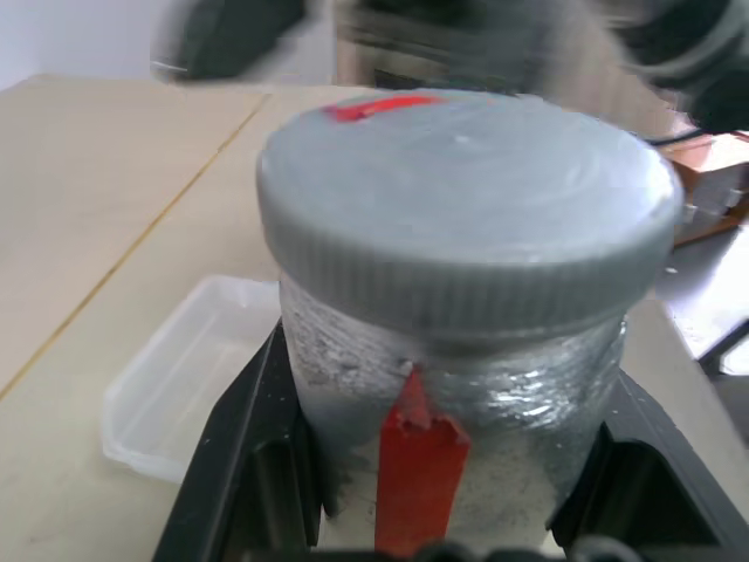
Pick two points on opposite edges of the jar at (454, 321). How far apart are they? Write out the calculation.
True size ~ 4.2 cm
Edges: (283, 321), (623, 321)
Size in pixels = 623 - 283 = 340 px
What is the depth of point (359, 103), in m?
0.068
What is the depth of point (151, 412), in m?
0.227
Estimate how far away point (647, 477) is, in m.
0.060
